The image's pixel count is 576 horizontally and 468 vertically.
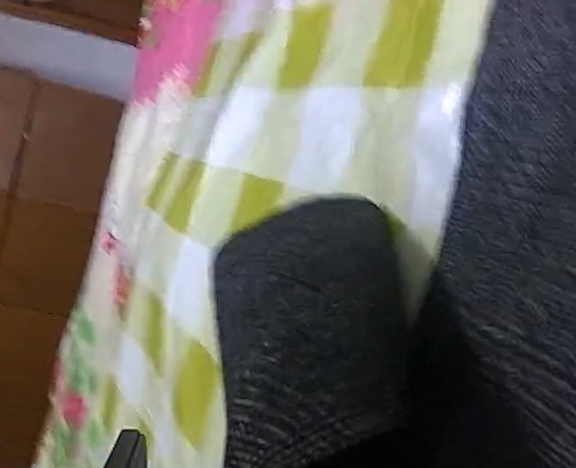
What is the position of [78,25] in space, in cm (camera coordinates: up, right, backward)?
(93.0, -88.5, -262.7)

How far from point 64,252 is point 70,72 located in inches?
34.22

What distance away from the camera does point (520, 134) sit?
0.615 feet

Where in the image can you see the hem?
[303,318]

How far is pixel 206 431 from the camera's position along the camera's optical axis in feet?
1.177

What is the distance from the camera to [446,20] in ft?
0.812

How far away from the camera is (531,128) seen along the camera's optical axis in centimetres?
18.4

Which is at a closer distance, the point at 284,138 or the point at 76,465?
the point at 284,138

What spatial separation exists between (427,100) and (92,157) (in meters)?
2.175

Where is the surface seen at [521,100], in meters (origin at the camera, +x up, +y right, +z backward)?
(0.042, 0.074, -0.190)

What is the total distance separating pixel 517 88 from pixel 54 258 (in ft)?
7.492

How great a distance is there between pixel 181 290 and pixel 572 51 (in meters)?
0.327

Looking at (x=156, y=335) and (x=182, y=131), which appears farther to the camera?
(x=182, y=131)

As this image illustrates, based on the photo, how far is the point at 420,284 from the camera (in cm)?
22.7

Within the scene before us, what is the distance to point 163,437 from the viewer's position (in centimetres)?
44.0

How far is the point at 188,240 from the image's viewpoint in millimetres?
455

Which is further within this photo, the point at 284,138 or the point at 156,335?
the point at 156,335

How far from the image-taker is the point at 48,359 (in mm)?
2331
